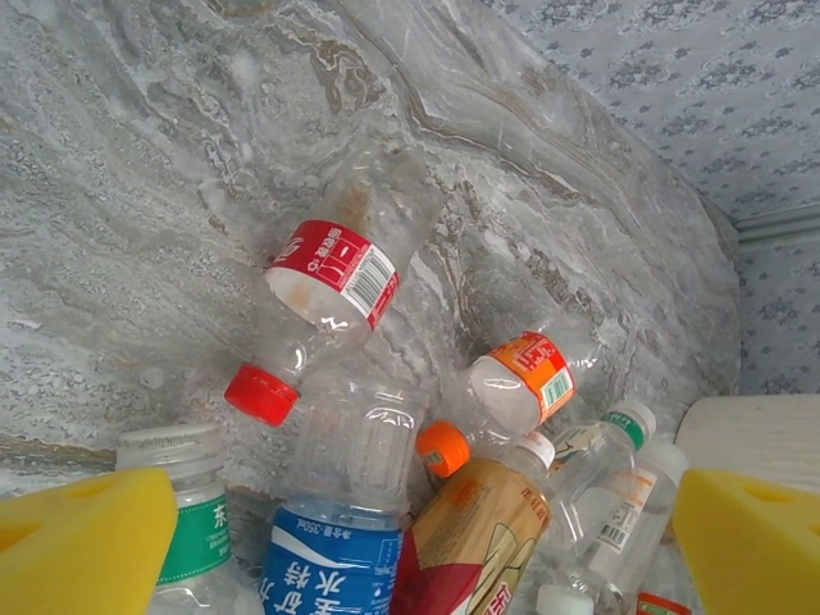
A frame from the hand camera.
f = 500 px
To move the red cap @ (254, 391) farther from the middle of the picture, which way would it have to go, right or left? Answer: left
Pulling the red cap @ (254, 391) toward the side edge of the photo it's closest to: right or left? Answer: left
